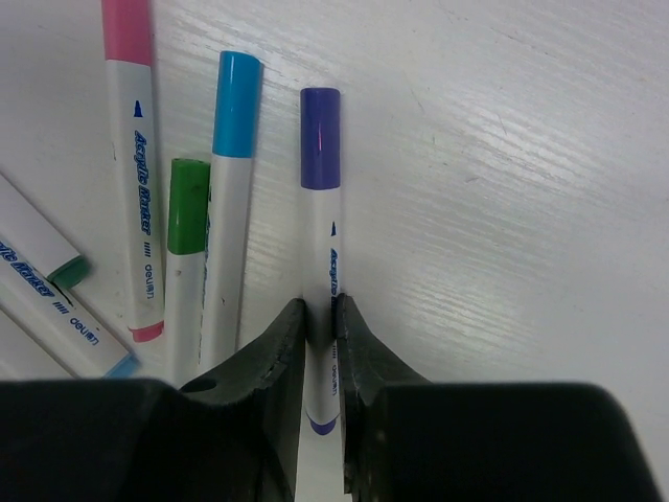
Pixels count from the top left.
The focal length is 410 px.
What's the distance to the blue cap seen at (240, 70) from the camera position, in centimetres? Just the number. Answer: 12.3
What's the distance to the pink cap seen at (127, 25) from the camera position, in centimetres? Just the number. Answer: 12.0
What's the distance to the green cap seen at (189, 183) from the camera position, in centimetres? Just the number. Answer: 13.2
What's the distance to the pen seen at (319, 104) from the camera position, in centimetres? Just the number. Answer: 12.4
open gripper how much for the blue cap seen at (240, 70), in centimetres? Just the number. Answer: 1.3
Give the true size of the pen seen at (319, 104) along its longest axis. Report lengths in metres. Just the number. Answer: 0.124
